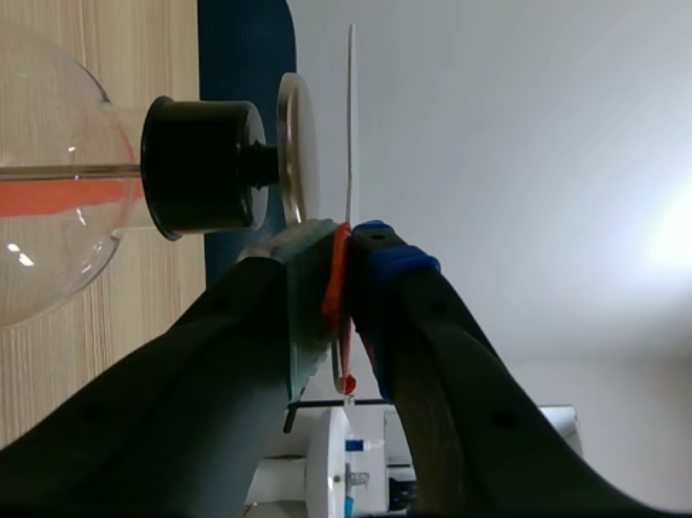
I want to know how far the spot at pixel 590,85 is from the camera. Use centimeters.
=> It's roughly 116.2 centimeters from the lens.
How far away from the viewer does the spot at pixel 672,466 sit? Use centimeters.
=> Somewhere near 240.4 centimeters.
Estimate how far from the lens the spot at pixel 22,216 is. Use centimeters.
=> The camera is 14.0 centimeters from the spot at pixel 22,216.
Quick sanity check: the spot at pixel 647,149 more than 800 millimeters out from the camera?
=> yes
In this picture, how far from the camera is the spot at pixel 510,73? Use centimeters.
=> The spot at pixel 510,73 sits about 114.3 centimeters away.
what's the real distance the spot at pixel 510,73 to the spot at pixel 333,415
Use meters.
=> Best guess: 1.540 meters.
